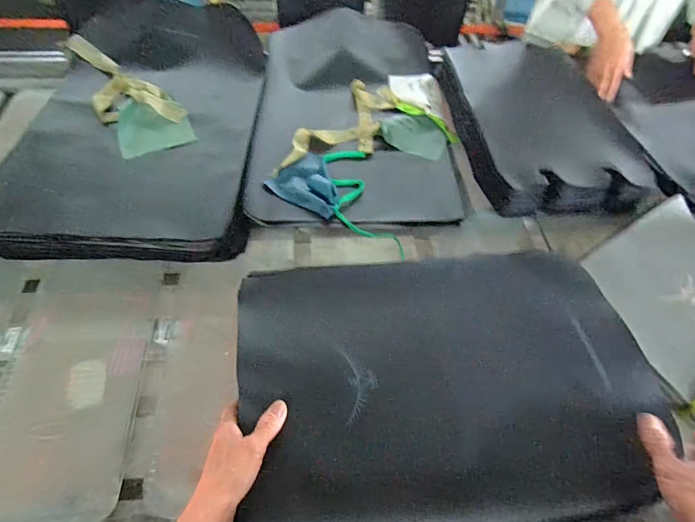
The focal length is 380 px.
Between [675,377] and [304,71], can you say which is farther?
[304,71]

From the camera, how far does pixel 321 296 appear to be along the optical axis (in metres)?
0.520

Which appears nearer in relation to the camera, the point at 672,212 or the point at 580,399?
the point at 580,399

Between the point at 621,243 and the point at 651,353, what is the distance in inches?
8.12

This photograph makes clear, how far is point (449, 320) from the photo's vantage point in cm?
52.7

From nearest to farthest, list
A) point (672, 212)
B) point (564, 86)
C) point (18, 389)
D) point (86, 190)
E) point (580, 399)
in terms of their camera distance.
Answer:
point (580, 399) < point (18, 389) < point (86, 190) < point (672, 212) < point (564, 86)

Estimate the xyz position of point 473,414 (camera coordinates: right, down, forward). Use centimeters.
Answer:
(16.3, 19.9, 49.6)

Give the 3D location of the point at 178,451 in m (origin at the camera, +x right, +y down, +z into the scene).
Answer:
(-0.221, 0.248, 0.502)

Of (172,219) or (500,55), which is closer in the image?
(172,219)

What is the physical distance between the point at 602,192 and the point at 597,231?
7.3 cm

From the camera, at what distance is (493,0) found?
6.829 feet

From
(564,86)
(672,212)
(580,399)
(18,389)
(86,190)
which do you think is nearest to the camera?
(580,399)

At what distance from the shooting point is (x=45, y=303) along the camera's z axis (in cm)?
59.5

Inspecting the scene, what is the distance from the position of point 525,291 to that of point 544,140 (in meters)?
0.385

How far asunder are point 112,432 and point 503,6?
85.41 inches

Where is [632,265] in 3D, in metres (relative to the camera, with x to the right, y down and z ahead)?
(0.490, 0.007, 0.661)

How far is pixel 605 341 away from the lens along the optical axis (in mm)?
494

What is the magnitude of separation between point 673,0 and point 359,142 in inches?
34.51

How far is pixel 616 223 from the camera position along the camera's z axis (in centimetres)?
70.2

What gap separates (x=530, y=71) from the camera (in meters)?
0.887

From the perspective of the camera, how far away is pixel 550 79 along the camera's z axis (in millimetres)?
874

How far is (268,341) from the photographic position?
483mm

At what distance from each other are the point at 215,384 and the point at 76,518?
0.656 ft
